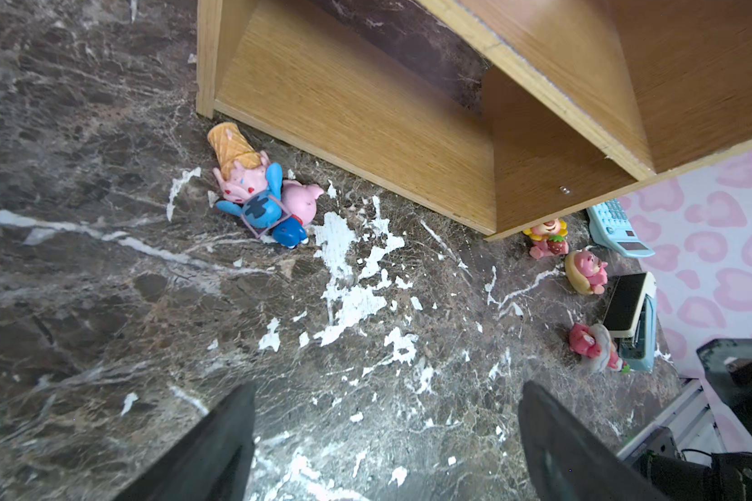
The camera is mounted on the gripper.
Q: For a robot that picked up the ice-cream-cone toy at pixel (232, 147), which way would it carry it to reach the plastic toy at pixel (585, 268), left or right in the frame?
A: right
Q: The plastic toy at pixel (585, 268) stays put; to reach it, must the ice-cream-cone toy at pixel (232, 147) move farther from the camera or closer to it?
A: farther
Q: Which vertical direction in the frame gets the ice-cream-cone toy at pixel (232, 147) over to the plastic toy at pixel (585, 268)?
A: down
